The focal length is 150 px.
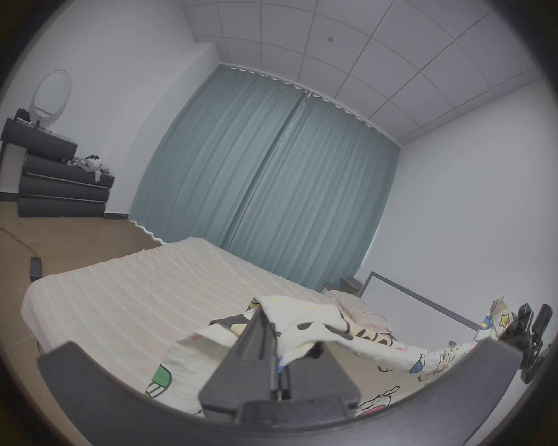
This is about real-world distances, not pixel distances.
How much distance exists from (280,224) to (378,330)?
4.834ft

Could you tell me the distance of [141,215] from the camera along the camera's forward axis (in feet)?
5.441

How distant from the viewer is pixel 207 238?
1728 mm

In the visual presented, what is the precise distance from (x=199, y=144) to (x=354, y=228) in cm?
233.9

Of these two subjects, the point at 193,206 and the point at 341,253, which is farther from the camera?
the point at 341,253

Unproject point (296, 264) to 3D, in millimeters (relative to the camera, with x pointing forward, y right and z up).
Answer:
(1810, 218, -519)

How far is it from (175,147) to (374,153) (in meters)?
2.848

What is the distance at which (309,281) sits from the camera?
1825 millimetres

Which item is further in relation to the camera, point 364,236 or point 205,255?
point 364,236

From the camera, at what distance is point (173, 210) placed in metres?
1.690

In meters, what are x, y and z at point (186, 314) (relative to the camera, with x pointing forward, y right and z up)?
(0.488, -0.369, -0.368)

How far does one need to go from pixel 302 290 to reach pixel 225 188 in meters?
1.436

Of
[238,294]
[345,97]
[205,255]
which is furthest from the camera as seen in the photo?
[345,97]

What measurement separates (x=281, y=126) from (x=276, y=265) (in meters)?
1.800

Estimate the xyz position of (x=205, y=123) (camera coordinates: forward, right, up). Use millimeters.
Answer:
(1701, -994, 1359)

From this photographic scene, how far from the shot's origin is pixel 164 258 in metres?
0.763

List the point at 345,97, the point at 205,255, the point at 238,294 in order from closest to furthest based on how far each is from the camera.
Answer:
the point at 238,294, the point at 205,255, the point at 345,97

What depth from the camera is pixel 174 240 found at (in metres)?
1.699

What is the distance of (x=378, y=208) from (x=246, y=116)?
7.347 feet

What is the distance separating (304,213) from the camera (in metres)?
1.814

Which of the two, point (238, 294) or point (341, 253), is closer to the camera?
point (238, 294)

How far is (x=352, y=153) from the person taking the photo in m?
1.866

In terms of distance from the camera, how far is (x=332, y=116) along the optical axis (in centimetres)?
184.7
